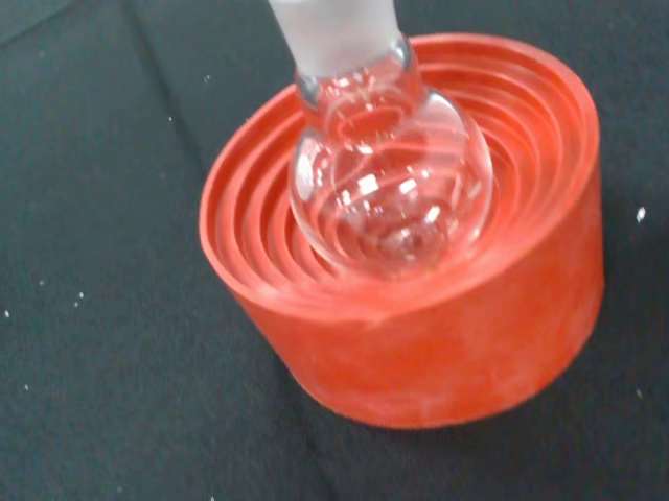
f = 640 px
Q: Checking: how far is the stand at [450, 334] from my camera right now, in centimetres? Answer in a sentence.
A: The range from the camera to the stand at [450, 334] is 12.7 cm.
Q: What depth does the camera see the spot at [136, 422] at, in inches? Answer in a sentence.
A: Seen from the camera, the spot at [136, 422] lies at a depth of 7.4 in.
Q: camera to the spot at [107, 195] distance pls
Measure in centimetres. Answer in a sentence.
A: Looking through the camera, the spot at [107, 195] is about 26.4 cm away.
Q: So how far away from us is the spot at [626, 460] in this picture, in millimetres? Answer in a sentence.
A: The spot at [626, 460] sits 140 mm from the camera.
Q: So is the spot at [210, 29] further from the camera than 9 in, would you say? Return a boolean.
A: True
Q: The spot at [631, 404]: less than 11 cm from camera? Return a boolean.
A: False
